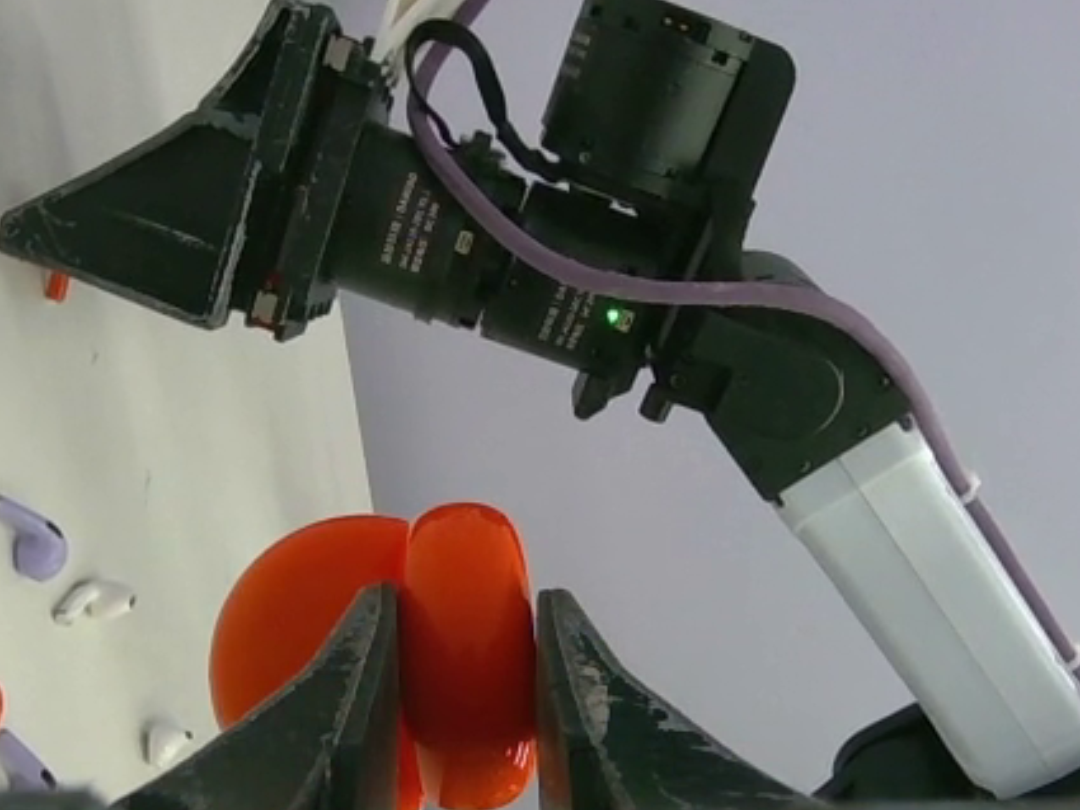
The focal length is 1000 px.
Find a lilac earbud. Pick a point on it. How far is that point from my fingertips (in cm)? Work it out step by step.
Where the fingertips would meet: at (467, 603), depth ≈ 14.9 cm
Lilac earbud: at (41, 547), depth ≈ 31.2 cm
Forward = object depth − fingertip depth = 31.2 − 14.9 = 16.3 cm
Right of the fingertips ≈ -13.7 cm
Down from the fingertips ≈ 0.4 cm
Distance = √(forward² + right² + down²) = √(16.3² + (-13.7)² + 0.4²) = 21.3 cm
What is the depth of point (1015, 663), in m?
0.362
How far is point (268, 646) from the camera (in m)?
0.157
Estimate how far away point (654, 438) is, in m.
0.810
